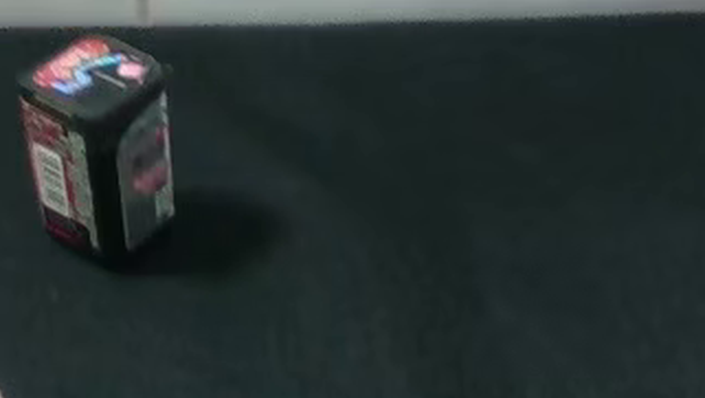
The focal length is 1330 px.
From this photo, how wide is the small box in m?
0.05 m wide.
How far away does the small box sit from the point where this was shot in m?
Around 0.49 m.
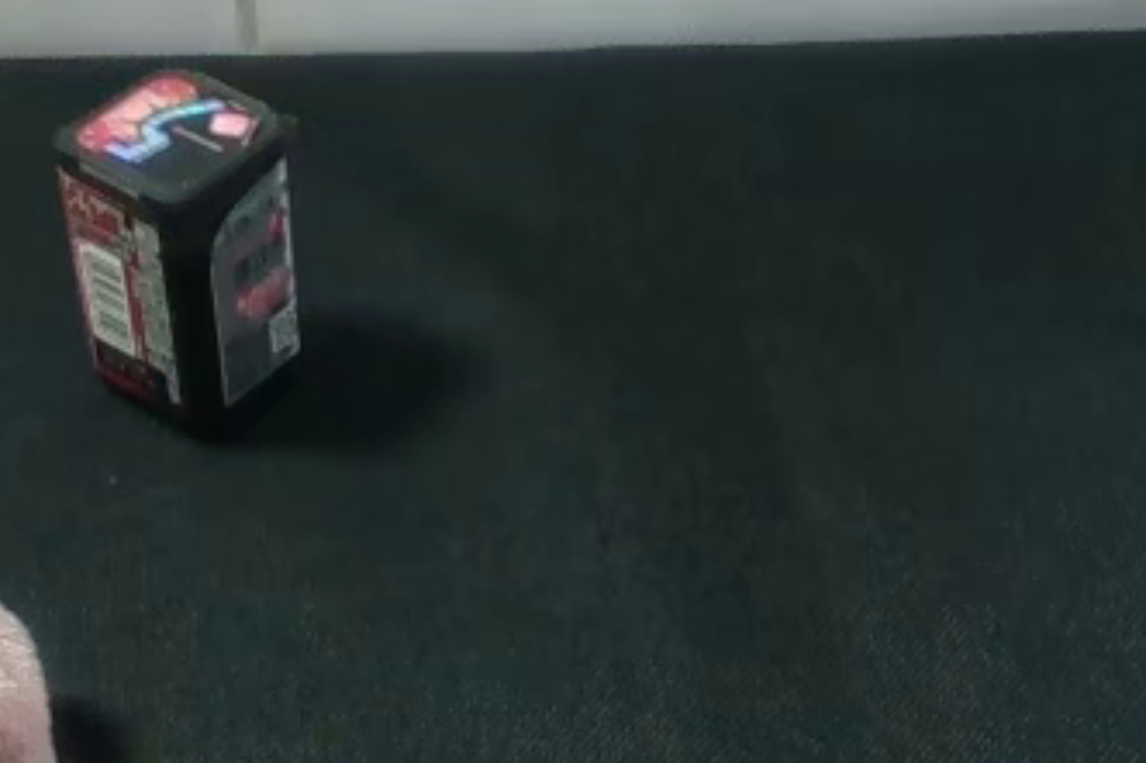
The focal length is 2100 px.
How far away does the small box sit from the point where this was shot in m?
Around 0.49 m.
